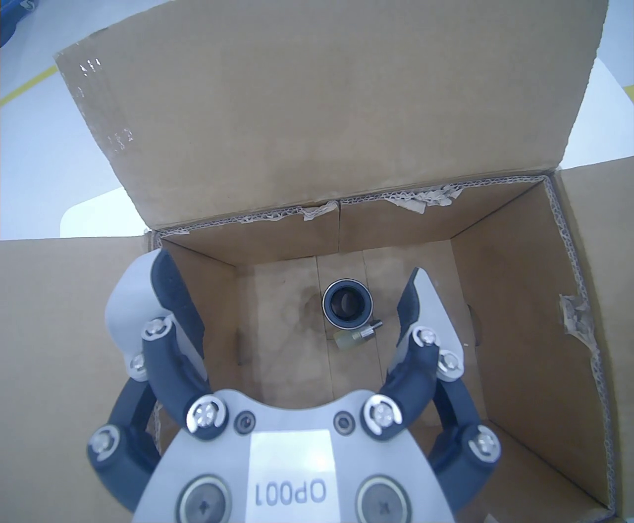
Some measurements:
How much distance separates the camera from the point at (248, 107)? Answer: 0.127 metres.
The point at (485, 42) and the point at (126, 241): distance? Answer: 0.248 metres.
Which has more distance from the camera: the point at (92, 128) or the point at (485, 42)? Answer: The point at (92, 128).
